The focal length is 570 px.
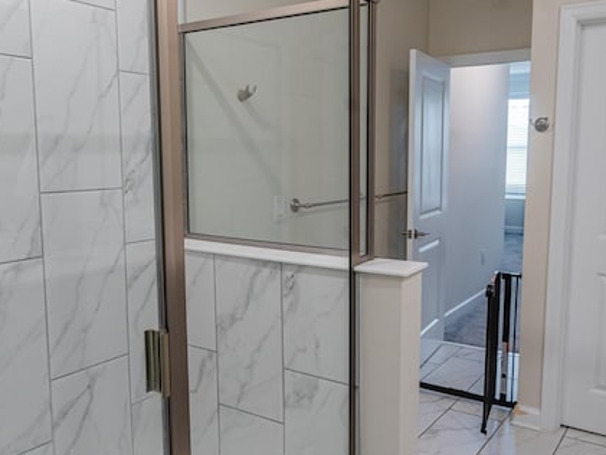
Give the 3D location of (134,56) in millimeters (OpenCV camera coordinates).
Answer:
(-393, -400, 1355)

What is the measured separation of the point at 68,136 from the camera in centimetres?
148

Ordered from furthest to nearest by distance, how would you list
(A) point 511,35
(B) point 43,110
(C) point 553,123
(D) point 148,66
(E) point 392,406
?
(A) point 511,35, (C) point 553,123, (E) point 392,406, (B) point 43,110, (D) point 148,66

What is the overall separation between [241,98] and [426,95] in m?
2.12

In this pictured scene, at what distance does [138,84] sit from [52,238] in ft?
1.67

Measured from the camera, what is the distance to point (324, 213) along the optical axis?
1985mm

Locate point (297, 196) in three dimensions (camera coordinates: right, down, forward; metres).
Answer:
(-0.02, -0.11, 2.03)

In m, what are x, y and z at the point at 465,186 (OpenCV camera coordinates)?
(1.43, -0.36, 4.89)

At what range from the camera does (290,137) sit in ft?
6.58

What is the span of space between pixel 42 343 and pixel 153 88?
0.78 meters

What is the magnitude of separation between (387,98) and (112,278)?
2529 millimetres

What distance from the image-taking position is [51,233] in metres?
1.51

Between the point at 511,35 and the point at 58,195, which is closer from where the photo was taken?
the point at 58,195

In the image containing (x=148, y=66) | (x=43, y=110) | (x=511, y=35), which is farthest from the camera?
(x=511, y=35)

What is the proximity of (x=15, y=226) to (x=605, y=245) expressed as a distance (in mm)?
2486

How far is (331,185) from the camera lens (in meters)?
2.00

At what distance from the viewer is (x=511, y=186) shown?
8135mm

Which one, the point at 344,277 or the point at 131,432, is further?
the point at 344,277

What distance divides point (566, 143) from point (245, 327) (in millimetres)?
1841

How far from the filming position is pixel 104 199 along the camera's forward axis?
59.1 inches

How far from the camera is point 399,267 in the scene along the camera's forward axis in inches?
72.7

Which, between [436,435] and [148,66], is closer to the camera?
[148,66]

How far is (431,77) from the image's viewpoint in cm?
367
